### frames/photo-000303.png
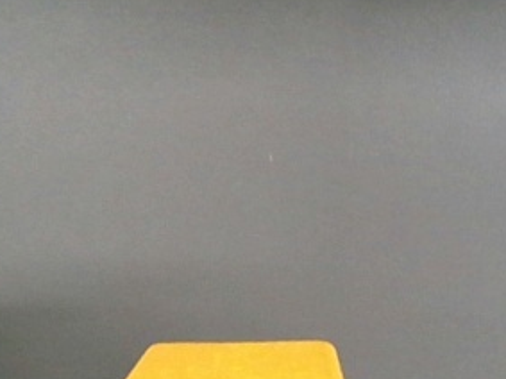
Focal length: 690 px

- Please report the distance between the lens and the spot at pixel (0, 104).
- 59.4cm
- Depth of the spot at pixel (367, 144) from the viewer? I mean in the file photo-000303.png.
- 56.4cm
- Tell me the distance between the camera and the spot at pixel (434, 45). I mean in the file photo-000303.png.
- 54.9cm
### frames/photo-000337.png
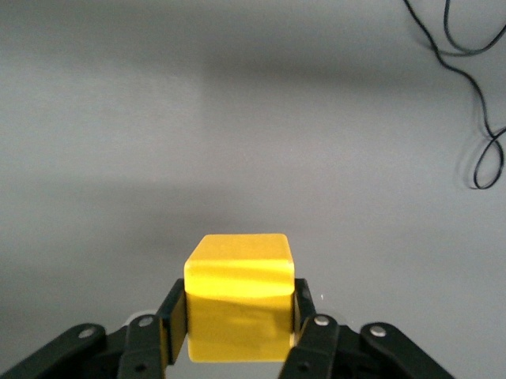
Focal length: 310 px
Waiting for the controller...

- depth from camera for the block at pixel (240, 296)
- 13.6cm
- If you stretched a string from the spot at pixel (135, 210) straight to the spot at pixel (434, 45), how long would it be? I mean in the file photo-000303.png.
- 27.9cm
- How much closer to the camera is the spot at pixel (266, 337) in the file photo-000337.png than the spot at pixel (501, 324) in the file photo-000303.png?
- 43.4cm
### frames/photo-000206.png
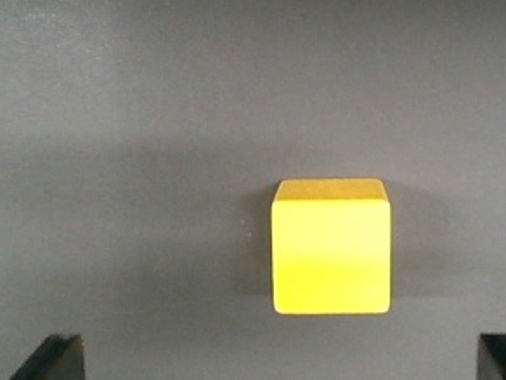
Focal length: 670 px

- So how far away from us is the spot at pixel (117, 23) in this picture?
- 32.5cm
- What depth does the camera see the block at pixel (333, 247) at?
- 28.1cm
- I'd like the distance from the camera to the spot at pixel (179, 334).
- 35.5cm
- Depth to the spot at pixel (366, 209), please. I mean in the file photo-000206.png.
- 27.8cm
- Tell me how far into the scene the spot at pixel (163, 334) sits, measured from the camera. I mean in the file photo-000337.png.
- 12.1cm
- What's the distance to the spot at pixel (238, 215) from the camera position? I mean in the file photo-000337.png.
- 45.1cm
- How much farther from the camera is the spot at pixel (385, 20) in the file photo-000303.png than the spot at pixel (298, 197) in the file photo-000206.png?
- 25.8cm
